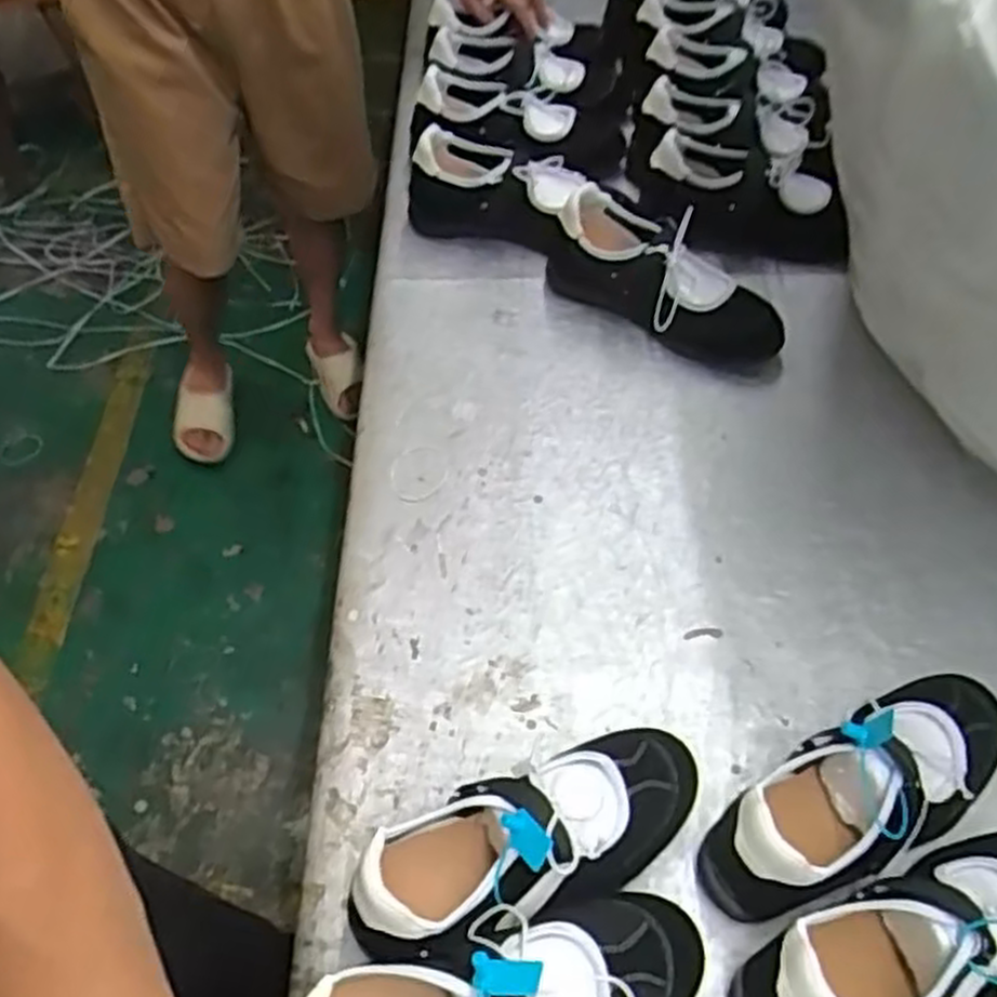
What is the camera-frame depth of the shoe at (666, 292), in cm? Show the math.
Edge pixels: (559, 230), (785, 342)
Actual size across the view ≈ 24.5 cm
Apparent size = √((785 - 559)² + (342 - 230)²) = 252 px
Focal length ≈ 870 px
Depth = focal length · actual size / apparent size = 870 · 24.5 / 252 = 84.6 cm
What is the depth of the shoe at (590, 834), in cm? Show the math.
Edge pixels: (351, 930), (695, 763)
Actual size across the view ≈ 24.6 cm
Apparent size = √((695 - 351)² + (930 - 763)²) = 382 px
Depth = focal length · actual size / apparent size = 870 · 24.6 / 382 = 56.0 cm
